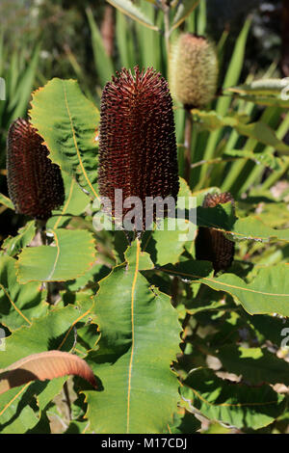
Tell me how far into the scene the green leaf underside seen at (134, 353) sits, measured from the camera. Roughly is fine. 0.51 m.
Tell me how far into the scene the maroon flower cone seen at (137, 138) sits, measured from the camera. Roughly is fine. 0.55 m.
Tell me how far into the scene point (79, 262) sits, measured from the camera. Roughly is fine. 0.56 m.
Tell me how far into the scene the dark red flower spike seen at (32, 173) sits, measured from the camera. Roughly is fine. 0.66 m.
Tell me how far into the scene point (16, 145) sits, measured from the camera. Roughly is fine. 0.65 m.
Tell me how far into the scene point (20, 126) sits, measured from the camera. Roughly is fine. 0.65 m.
